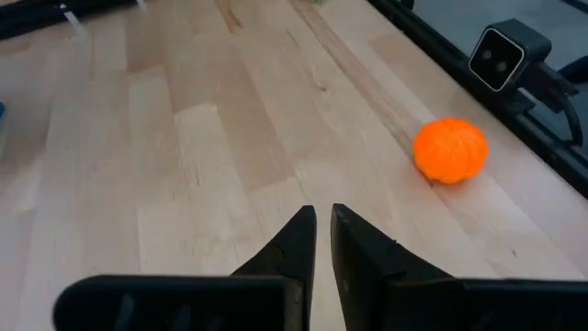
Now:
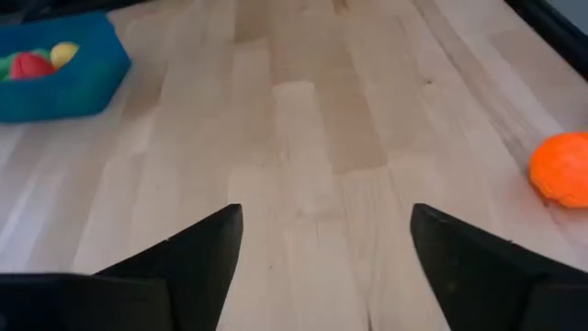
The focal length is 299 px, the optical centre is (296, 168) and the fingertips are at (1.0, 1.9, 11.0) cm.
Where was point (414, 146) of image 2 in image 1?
[317, 152]
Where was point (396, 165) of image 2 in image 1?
[303, 173]
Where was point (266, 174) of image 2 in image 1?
[176, 206]
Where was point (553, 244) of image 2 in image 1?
[444, 219]
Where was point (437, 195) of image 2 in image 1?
[343, 193]
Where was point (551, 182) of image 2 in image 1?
[431, 165]
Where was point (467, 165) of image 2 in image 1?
[365, 161]
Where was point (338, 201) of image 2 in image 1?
[253, 219]
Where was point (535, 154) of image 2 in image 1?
[416, 143]
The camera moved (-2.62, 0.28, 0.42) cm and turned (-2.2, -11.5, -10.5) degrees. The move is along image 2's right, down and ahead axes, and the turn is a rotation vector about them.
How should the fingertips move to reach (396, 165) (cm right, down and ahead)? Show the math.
In image 1: (303, 173)
Lens distortion: small
With the camera's turn undone = (303, 173) rotated by (2.2, 11.5, 10.5) degrees = (364, 168)
Disparity in x = 364 - 396 = -32 px
Pixels from centre = 364 - 296 = 68 px
Depth = (focal length · move right - pixels from centre · move ahead) / disparity = (299 · (-2.62) - 68 · 0.42) / (-32) = (-783.38 - 28.56) / (-32) = -811.94 / (-32) = 25.4 cm
Right of the camera = (x - centre x) · depth / focal length = (396 - 296) · 25.4 / 299 = 8.5 cm
Down from the camera = (y - centre y) · depth / focal length = (165 - 168) · 25.4 / 299 = -0.3 cm
From the fingertips = (right, down, depth) - fingertips = (8.5, -0.3, 25.4) - (1.0, 1.9, 11.0) = (7.5, -2.2, 14.4) cm
Between the fingers? no
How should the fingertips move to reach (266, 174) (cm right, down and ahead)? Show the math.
In image 1: (176, 206)
Lens distortion: small
With the camera's turn undone = (176, 206) rotated by (2.2, 11.5, 10.5) degrees = (238, 177)
Disparity in x = 238 - 266 = -28 px
Pixels from centre = 238 - 296 = -58 px
Depth = (focal length · move right - pixels from centre · move ahead) / disparity = (299 · (-2.62) - (-58) · 0.42) / (-28) = (-783.38 - (-24.36)) / (-28) = -759.02 / (-28) = 27.1 cm
Right of the camera = (x - centre x) · depth / focal length = (266 - 296) · 27.1 / 299 = -2.7 cm
Down from the camera = (y - centre y) · depth / focal length = (174 - 168) · 27.1 / 299 = 0.5 cm
From the fingertips = (right, down, depth) - fingertips = (-2.7, 0.5, 27.1) - (1.0, 1.9, 11.0) = (-3.7, -1.4, 16.1) cm
Between the fingers? no
